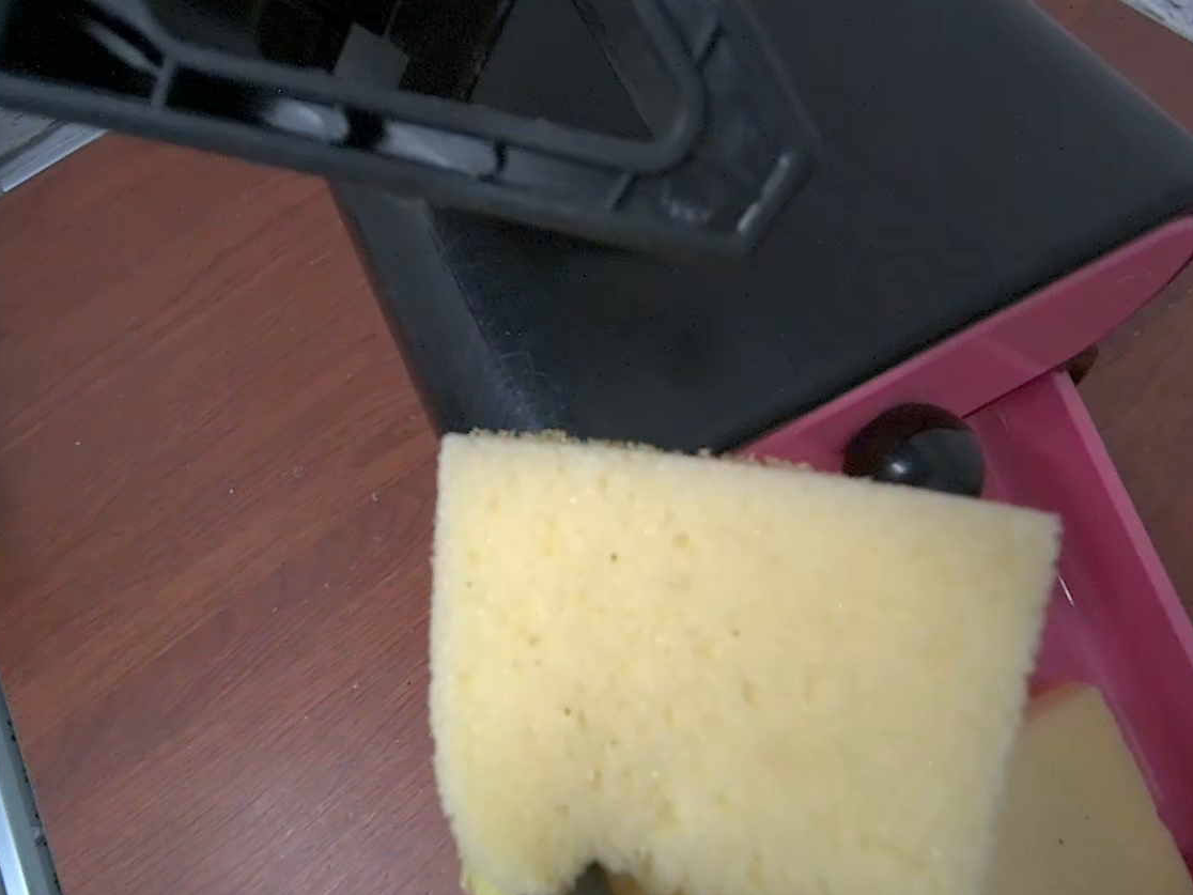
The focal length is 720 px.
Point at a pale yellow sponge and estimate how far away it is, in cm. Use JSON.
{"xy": [736, 649], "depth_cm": 8.2}
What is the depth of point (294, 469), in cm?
36.5
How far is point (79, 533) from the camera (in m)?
0.364
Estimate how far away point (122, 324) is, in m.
0.412
